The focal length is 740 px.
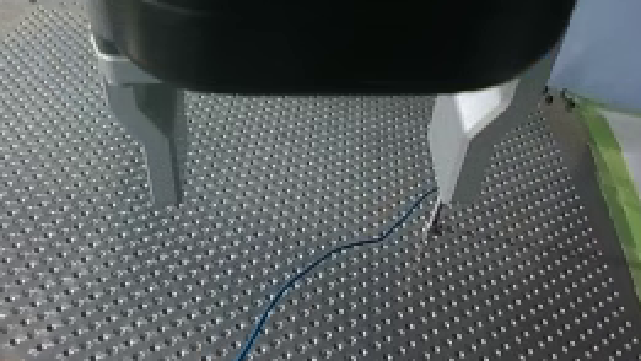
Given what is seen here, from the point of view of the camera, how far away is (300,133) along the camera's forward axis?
86.6cm

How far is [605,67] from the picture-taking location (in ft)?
4.185

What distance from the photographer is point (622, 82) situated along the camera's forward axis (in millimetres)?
1257

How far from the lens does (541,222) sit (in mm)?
813

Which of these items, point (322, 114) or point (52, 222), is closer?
point (52, 222)

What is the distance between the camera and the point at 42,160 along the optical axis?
28.31 inches

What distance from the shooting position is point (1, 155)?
71.3 centimetres

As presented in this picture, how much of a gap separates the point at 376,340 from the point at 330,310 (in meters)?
0.046

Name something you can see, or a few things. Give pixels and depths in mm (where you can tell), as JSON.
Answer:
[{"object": "post", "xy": [433, 222], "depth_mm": 761}, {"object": "cable", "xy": [303, 273]}]

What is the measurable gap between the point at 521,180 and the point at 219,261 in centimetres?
39.3

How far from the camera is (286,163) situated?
807 millimetres

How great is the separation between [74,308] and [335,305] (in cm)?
21.5

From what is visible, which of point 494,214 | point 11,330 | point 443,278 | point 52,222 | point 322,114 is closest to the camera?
point 11,330

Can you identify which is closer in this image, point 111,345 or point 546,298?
point 111,345

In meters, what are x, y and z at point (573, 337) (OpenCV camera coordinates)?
(0.217, 0.135, 0.672)

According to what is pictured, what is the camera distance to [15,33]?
3.050ft

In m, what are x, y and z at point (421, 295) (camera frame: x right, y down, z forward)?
(0.088, 0.102, 0.675)

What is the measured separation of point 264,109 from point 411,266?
295 millimetres
